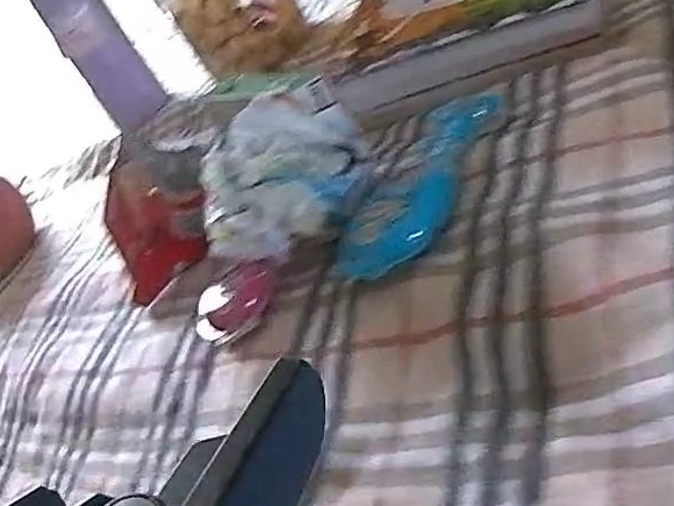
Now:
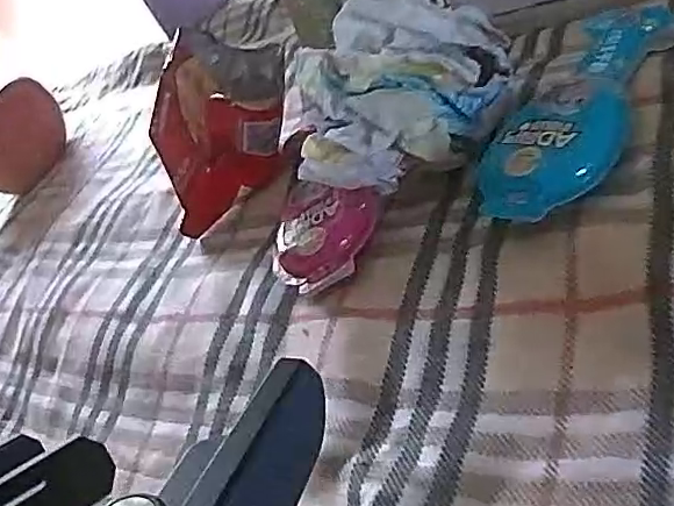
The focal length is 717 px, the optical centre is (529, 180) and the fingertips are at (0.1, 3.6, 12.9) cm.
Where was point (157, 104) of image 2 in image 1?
[108, 197]
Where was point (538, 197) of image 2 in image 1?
[378, 259]
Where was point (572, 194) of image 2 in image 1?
[404, 255]
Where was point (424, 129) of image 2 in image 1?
[302, 211]
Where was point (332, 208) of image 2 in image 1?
[240, 277]
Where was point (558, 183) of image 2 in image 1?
[393, 247]
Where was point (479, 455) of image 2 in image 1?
[339, 453]
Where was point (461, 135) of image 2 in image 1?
[333, 213]
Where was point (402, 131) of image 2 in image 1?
[285, 214]
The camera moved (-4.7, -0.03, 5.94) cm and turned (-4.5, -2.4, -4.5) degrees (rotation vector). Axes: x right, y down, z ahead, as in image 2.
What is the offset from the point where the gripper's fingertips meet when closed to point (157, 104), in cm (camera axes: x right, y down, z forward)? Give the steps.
Same point in image 1: (108, 197)
Lens distortion: too large to triangulate
Depth by eye ≈ 28.8 cm
Right of the camera ≈ -16.6 cm
Down from the camera ≈ -3.4 cm
Offset = (right, down, depth) − fingertips = (-16.6, -3.4, 28.8) − (0.1, 3.6, 12.9) = (-16.7, -7.0, 15.9) cm
Between the fingers? no
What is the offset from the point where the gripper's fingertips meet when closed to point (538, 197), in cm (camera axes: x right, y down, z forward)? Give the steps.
Same point in image 1: (378, 259)
Lens distortion: small
Without the rotation = (378, 259) rotated by (4.5, 2.4, 4.5) degrees = (406, 191)
Shift in x = 406 − 538 = -132 px
Pixels from centre = 406 − 529 = -123 px
Depth = (focal length × move right − pixels from centre × move ahead) ÷ shift = (717 × (-4.7) − (-123) × 5.94) ÷ (-132) = (-3369.9 − (-730.62)) ÷ (-132) = -2639.28 ÷ (-132) = 20.0 cm
Right of the camera = (x − centre x) × depth ÷ focal length = (538 − 529) × 20.0 ÷ 717 = 0.3 cm
Down from the camera = (y − centre y) × depth ÷ focal length = (197 − 180) × 20.0 ÷ 717 = 0.5 cm
Offset = (right, down, depth) − fingertips = (0.3, 0.5, 20.0) − (0.1, 3.6, 12.9) = (0.2, -3.1, 7.1) cm
Between the fingers? no
